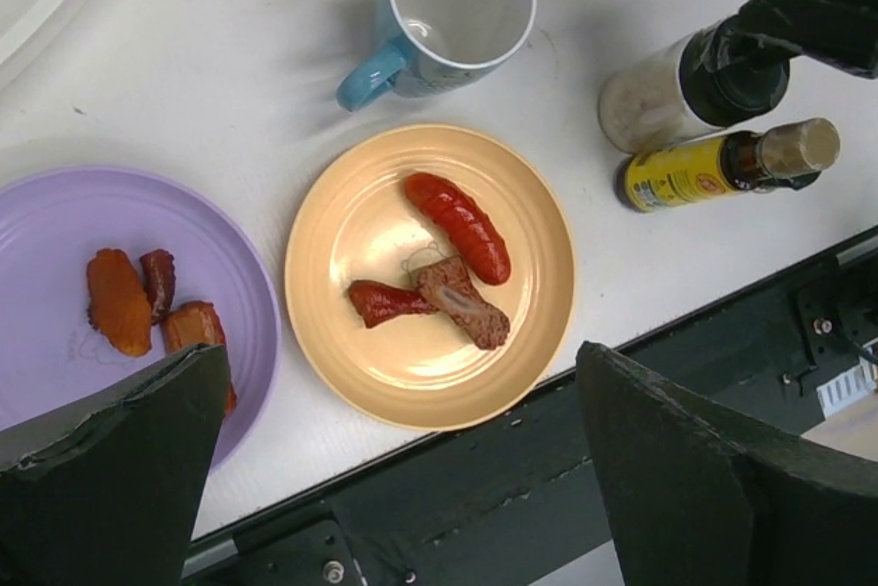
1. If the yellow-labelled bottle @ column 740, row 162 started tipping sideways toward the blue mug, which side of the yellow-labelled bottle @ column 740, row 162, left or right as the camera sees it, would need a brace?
left
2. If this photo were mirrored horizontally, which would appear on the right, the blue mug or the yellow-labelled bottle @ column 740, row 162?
the blue mug
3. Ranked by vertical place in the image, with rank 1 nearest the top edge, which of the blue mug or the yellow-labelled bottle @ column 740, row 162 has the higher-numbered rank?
the yellow-labelled bottle
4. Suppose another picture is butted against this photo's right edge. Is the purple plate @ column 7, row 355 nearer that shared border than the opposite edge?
no
